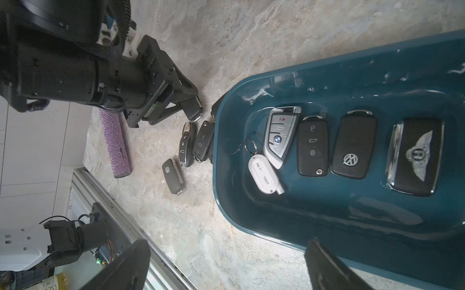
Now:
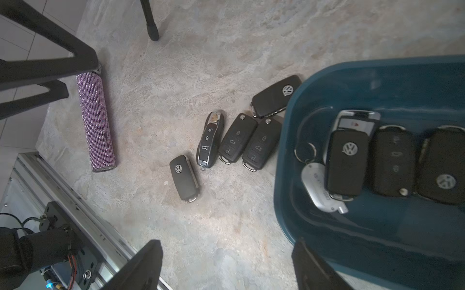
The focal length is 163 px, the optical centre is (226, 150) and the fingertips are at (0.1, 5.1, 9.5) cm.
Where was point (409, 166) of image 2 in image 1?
[323, 150]
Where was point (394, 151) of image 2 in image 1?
[311, 138]
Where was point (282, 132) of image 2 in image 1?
[215, 134]
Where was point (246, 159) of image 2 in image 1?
[211, 157]
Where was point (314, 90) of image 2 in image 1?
[239, 99]
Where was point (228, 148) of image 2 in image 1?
[198, 150]
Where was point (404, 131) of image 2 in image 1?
[321, 119]
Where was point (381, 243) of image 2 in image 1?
[310, 216]
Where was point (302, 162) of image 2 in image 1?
[250, 155]
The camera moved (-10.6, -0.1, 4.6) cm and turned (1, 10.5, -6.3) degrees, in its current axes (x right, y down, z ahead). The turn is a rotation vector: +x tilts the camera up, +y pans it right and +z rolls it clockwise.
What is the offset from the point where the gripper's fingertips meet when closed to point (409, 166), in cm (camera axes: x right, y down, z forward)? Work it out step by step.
In image 1: (323, 150)
Lens distortion: small
With the camera's turn undone = (323, 150) rotated by (-1, -10.5, 6.3) degrees = (286, 161)
Shift in x = 286 - 409 = -123 px
Pixels from centre = 286 - 226 = 60 px
Depth = (focal length * move right - pixels from centre * move ahead) / shift = (163 * (-10.6) - 60 * 4.6) / (-123) = (-1727.8 - 276) / (-123) = -2003.8 / (-123) = 16.3 cm
Right of the camera = (x - centre x) * depth / focal length = (409 - 226) * 16.3 / 163 = 18.3 cm
Down from the camera = (y - centre y) * depth / focal length = (166 - 150) * 16.3 / 163 = 1.6 cm
From the fingertips = (right, down, depth) - fingertips = (18.3, 1.6, 16.3) - (0.1, 5.1, 9.5) = (18.2, -3.5, 6.8) cm
Would closing now pinch that exact spot? no
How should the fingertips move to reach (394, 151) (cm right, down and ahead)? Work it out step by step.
In image 1: (311, 138)
Lens distortion: small
With the camera's turn undone = (311, 138) rotated by (-1, -10.5, 6.3) degrees = (277, 149)
Shift in x = 277 - 394 = -117 px
Pixels from centre = 277 - 226 = 51 px
Depth = (focal length * move right - pixels from centre * move ahead) / shift = (163 * (-10.6) - 51 * 4.6) / (-117) = (-1727.8 - 234.6) / (-117) = -1962.4 / (-117) = 16.8 cm
Right of the camera = (x - centre x) * depth / focal length = (394 - 226) * 16.8 / 163 = 17.3 cm
Down from the camera = (y - centre y) * depth / focal length = (151 - 150) * 16.8 / 163 = 0.1 cm
From the fingertips = (right, down, depth) - fingertips = (17.3, 0.1, 16.8) - (0.1, 5.1, 9.5) = (17.2, -5.0, 7.3) cm
Would closing now pinch that exact spot? no
